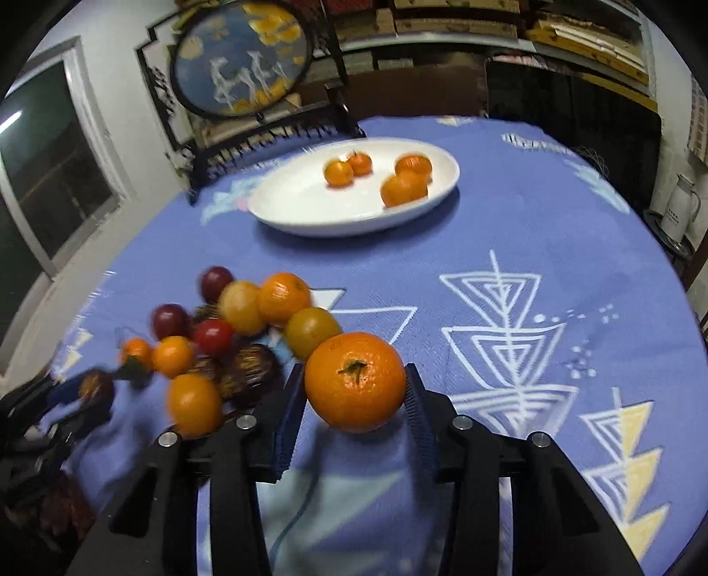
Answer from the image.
Could you estimate how far point x=134, y=219 is from the camera (inches)? Reply in plain English.
It's 39.7 in away.
In three-dimensional space, how far apart are the big mandarin located at x=355, y=381 and point x=382, y=445 (inches)? Reply in plain English.
That's roughly 2.4 in.
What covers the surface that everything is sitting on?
It is covered with a blue cloth decorated with white and yellow triangular patterns.
Need depth of point x=148, y=203 from the camera. (in inches) Reply in plain English.
Looks like 41.6 in.
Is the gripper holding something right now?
Yes, it has a round orange fruit between its fingers.
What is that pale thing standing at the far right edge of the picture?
It looks like a light-coloured jug or pitcher with a handle.
